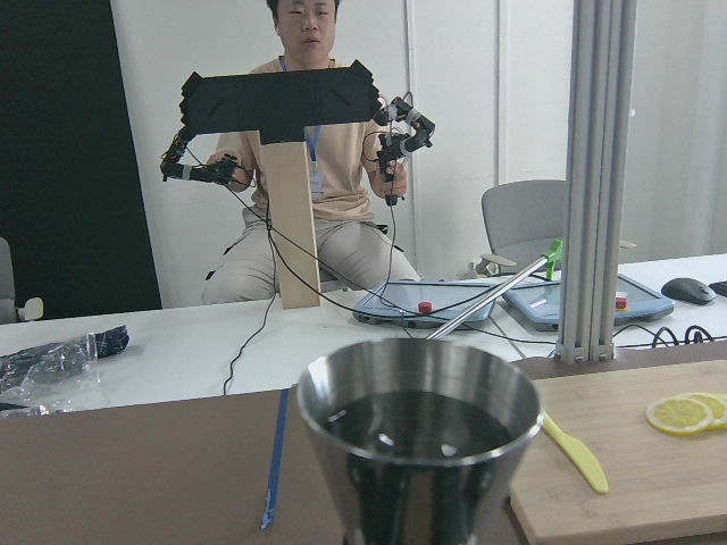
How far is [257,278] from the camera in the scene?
56.76 inches

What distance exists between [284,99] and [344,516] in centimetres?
105.4

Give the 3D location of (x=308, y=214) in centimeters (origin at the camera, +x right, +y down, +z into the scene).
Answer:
(-13.0, -14.4, 123.6)

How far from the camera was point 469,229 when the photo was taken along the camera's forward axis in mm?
2624

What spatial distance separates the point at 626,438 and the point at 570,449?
6.2 cm

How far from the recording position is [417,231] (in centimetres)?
259.5

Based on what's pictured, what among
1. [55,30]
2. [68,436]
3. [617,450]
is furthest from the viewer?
[55,30]

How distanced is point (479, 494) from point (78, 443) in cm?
54.7

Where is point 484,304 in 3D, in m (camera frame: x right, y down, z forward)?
(0.247, 0.061, 1.086)

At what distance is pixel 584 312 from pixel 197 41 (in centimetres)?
213.3

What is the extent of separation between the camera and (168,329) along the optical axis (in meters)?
1.212

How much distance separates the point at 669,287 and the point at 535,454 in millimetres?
863

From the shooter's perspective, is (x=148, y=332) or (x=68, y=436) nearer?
(x=68, y=436)

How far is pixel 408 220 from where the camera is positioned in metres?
2.579

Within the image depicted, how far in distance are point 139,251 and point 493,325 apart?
5.931ft

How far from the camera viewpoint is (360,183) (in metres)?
1.755

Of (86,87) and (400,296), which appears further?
(86,87)

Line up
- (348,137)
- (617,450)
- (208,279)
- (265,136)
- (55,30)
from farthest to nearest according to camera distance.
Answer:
(55,30) > (348,137) > (208,279) > (265,136) > (617,450)

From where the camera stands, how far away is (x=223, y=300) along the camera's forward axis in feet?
4.604

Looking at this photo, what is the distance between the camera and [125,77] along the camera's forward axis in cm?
223.5

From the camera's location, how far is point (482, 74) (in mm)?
2432

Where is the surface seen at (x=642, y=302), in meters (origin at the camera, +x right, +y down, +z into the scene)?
(0.566, 0.055, 1.074)

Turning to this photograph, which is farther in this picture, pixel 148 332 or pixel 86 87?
pixel 86 87
